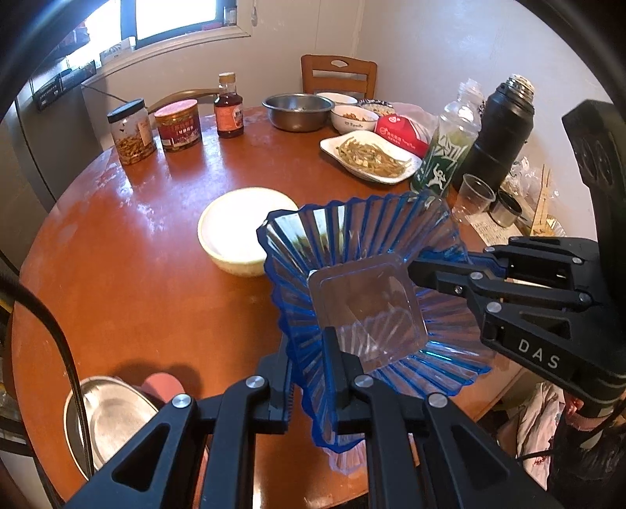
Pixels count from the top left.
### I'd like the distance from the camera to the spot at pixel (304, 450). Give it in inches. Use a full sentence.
In camera coordinates, the spot at pixel (304, 450) has a depth of 6.8 inches.

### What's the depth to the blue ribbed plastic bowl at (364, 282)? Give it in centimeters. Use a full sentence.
The estimated depth of the blue ribbed plastic bowl at (364, 282) from the camera is 15.3 centimeters.

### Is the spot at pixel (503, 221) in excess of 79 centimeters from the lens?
no

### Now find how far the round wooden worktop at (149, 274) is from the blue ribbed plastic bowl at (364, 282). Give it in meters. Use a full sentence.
The actual distance between the blue ribbed plastic bowl at (364, 282) and the round wooden worktop at (149, 274) is close to 0.255 meters.

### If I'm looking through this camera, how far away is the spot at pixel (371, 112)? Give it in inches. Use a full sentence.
The z-distance from the camera to the spot at pixel (371, 112) is 18.4 inches.

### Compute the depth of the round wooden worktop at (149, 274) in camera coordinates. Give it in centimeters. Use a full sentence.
The depth of the round wooden worktop at (149, 274) is 25.2 centimeters.

